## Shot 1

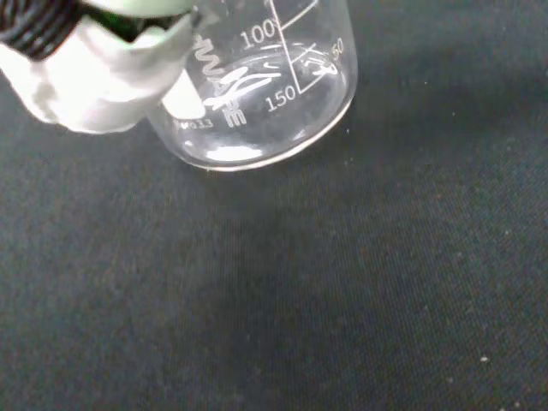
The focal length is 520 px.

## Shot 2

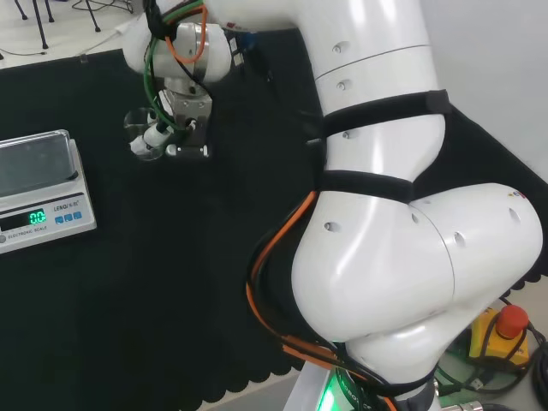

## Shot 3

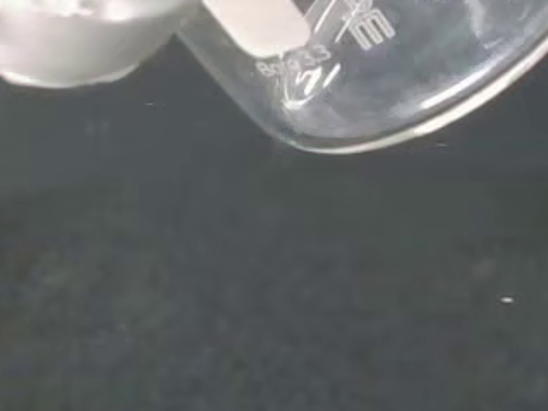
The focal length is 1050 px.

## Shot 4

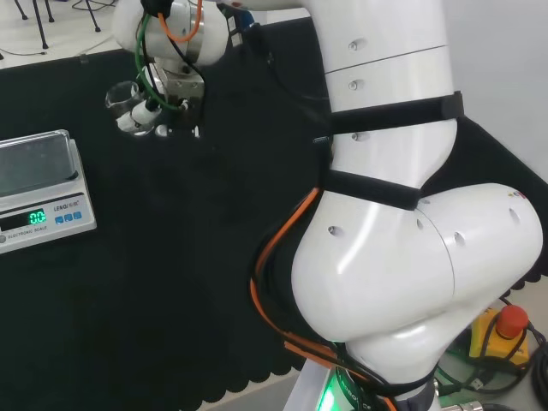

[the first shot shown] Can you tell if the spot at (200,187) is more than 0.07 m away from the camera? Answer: yes
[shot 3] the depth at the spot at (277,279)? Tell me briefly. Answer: 0.223 m.
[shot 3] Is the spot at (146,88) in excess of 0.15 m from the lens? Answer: yes
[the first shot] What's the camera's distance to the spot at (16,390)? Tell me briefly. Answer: 0.116 m, roughly.
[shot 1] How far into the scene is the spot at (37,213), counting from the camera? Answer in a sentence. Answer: It's roughly 0.155 m from the lens.
